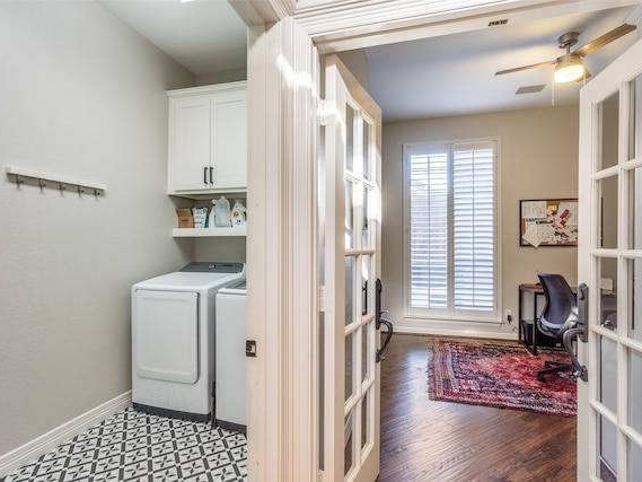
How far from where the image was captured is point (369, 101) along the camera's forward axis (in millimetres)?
1676

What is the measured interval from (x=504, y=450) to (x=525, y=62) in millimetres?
3106

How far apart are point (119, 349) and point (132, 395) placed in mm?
360

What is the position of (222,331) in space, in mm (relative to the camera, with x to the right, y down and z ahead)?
(-660, 611, 2358)

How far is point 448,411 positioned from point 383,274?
7.43 feet

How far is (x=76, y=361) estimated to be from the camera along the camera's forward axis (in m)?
2.30

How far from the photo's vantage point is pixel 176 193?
304 centimetres

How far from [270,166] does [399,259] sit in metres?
3.79

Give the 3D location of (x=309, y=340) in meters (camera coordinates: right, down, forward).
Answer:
(-0.04, 0.34, 1.18)

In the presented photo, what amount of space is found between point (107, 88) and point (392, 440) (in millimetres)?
3078

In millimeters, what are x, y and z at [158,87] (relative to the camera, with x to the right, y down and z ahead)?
(-1347, -1277, 2921)

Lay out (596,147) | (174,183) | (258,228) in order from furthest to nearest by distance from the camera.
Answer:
(174,183), (596,147), (258,228)

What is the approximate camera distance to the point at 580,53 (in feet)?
7.81

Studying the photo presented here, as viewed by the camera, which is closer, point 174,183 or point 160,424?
point 160,424

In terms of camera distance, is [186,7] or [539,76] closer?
[186,7]

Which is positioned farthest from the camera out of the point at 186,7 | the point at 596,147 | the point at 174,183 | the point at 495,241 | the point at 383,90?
the point at 495,241

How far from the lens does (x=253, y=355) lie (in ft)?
3.83

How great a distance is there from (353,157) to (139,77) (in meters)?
2.18

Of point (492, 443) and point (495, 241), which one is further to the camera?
point (495, 241)

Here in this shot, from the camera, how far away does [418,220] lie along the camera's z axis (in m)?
4.59

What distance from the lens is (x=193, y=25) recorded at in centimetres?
257

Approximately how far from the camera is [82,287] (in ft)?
7.72

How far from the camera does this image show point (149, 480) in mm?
1852
